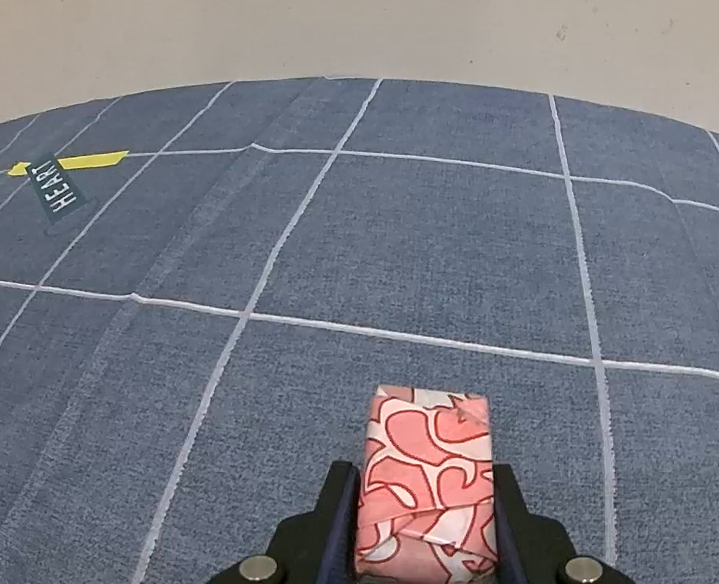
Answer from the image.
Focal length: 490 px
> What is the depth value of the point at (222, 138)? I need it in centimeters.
29.6 cm
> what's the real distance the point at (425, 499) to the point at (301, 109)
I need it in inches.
11.2 in
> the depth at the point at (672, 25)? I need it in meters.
0.255 m
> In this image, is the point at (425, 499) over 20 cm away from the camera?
nope
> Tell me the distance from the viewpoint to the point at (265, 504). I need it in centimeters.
12.4 cm
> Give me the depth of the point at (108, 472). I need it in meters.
0.133 m
